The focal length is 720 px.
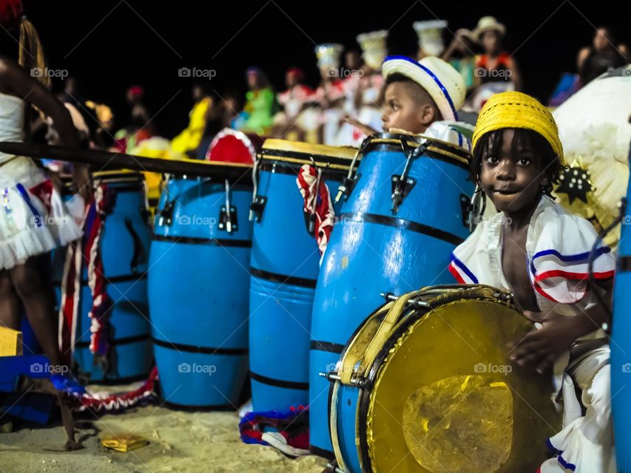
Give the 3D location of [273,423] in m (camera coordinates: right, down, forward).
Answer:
(-0.17, 0.75, 2.88)

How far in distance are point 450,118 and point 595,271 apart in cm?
141

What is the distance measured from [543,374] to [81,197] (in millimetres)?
2424

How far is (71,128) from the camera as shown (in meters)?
3.30

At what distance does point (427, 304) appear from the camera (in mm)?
1820

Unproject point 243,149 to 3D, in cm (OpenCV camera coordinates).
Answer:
(-41, -50, 411)

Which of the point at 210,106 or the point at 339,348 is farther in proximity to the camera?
the point at 210,106

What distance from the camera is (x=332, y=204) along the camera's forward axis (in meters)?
2.84

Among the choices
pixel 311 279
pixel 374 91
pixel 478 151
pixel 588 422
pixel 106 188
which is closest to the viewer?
pixel 588 422

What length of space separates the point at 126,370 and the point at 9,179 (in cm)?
114

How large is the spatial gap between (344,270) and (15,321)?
1.70 m

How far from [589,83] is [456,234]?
1384mm

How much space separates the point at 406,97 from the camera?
314 centimetres

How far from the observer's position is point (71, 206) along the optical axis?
11.3 feet

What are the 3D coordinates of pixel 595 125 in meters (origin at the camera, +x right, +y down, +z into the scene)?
(1.19, -0.47, 3.04)

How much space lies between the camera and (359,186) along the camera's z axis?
2.54 metres

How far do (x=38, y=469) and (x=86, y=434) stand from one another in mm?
457

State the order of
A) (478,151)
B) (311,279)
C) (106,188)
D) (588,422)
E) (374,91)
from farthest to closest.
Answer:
1. (374,91)
2. (106,188)
3. (311,279)
4. (478,151)
5. (588,422)

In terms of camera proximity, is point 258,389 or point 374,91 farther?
point 374,91

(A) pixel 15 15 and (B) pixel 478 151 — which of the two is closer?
(B) pixel 478 151

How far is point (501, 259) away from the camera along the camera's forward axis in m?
2.16

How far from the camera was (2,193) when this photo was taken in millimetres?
3105

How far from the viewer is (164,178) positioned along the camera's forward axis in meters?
3.36
